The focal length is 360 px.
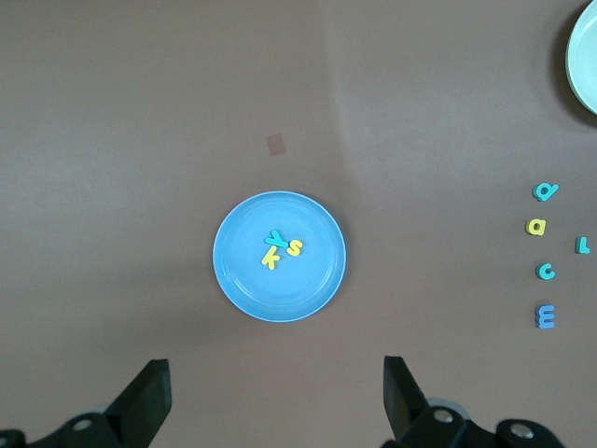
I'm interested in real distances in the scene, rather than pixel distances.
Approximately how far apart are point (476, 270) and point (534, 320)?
127 mm

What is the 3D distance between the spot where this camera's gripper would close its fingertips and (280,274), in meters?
0.40

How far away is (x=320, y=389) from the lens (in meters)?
0.58

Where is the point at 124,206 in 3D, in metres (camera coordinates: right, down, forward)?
(-0.274, -0.033, 0.556)

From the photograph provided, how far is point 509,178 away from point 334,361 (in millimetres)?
393

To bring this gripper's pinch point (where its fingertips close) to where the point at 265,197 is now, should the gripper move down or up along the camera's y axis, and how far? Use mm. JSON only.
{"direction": "up", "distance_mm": 108}

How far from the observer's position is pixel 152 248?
56.2 cm

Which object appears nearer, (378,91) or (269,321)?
(378,91)

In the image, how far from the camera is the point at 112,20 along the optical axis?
1.740 feet

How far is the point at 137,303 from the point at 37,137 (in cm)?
29.6

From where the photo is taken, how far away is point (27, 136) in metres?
0.55

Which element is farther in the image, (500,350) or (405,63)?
(500,350)

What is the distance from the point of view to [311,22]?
1.733 feet

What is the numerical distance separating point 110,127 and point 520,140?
621 millimetres

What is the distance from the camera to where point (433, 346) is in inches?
22.57

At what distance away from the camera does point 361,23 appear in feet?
1.73

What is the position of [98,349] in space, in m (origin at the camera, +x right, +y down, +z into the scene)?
(-0.328, 0.196, 0.579)

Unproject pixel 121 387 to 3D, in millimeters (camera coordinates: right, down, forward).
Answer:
(-293, 260, 584)

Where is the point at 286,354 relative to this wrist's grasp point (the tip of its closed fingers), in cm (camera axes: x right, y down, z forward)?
(-1.3, 13.9, 41.3)

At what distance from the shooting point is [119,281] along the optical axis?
0.57 m

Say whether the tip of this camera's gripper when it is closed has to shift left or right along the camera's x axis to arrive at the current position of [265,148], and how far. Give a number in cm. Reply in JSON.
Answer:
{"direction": "left", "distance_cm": 4.4}

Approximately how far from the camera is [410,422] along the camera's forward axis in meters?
0.11

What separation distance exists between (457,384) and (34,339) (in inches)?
27.03

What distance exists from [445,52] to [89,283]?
651mm
